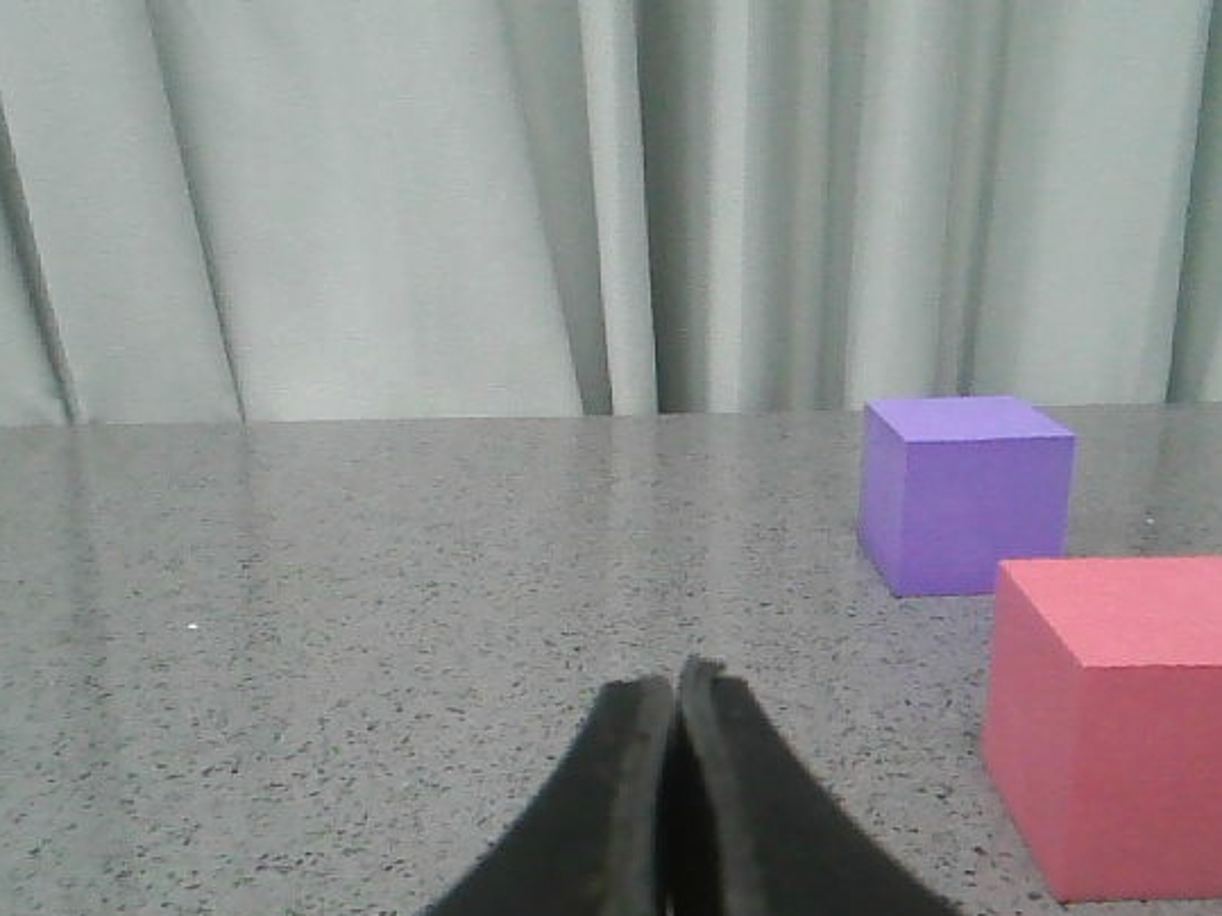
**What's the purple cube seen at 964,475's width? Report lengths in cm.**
7.8 centimeters

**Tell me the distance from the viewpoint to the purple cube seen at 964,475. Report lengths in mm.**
392 millimeters

